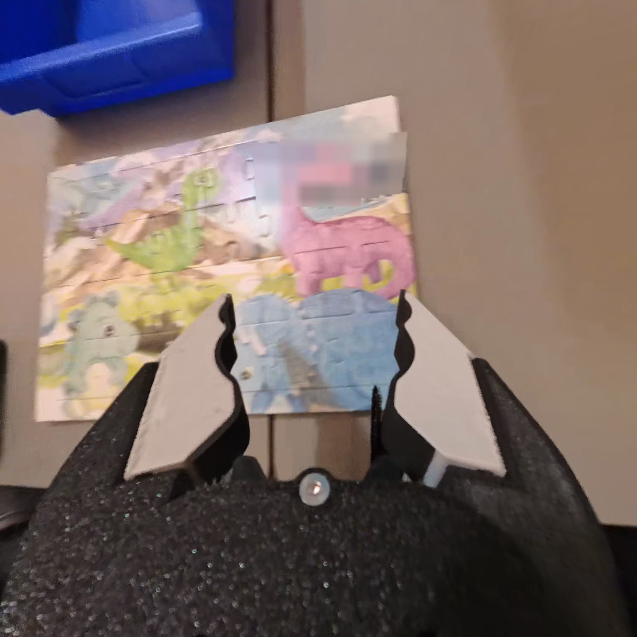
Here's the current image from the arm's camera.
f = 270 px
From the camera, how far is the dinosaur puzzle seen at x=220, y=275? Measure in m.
0.200
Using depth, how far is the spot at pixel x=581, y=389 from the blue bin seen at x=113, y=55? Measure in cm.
37.4
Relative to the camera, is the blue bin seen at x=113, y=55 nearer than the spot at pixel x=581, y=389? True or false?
False
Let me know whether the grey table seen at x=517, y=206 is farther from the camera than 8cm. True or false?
True
